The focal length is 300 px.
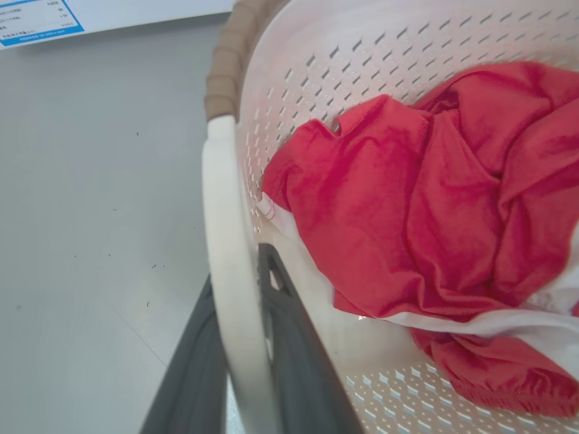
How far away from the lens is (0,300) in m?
0.20

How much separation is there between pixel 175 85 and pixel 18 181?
0.497ft

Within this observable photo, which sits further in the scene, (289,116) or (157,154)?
(157,154)

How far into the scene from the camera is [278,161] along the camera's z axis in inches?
7.16

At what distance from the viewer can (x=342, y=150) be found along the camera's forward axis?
0.20 meters

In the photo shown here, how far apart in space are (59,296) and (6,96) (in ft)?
0.57

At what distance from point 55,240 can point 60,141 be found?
81 millimetres

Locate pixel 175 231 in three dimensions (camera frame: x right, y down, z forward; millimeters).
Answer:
(-94, 11, 233)

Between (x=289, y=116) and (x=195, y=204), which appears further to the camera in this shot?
(x=195, y=204)

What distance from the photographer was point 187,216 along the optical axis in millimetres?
235

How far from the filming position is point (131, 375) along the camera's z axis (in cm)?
21.3

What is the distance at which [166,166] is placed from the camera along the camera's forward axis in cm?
23.7

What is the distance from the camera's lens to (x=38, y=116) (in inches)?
8.72

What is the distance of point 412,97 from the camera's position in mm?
209

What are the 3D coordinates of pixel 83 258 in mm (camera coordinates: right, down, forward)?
(-166, 34, 218)

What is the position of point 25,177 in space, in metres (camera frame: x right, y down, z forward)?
(-0.215, -0.033, 0.215)

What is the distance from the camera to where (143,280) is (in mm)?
225

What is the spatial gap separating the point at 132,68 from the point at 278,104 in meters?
0.16

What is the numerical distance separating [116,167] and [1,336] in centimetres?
16.3

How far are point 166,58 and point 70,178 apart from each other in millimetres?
130
